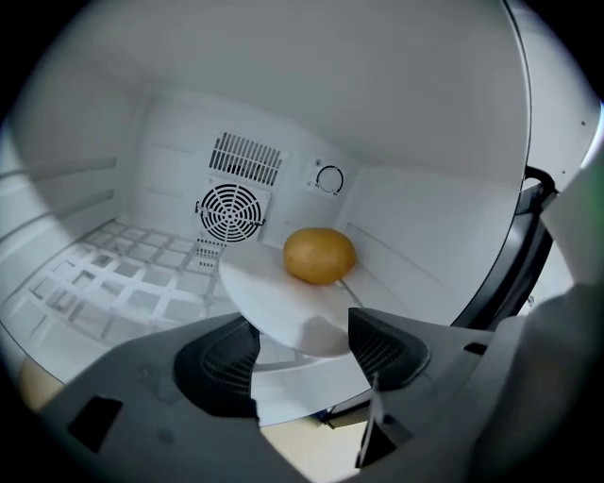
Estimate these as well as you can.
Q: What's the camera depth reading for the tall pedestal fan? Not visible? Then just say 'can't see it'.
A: can't see it
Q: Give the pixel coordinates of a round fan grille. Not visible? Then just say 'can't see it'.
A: (230, 212)
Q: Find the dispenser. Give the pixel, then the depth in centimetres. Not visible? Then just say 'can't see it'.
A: can't see it
